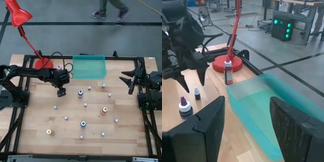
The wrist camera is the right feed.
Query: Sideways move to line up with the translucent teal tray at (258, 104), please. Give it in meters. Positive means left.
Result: -0.071
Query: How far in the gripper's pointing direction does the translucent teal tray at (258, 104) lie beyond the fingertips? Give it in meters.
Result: 0.343
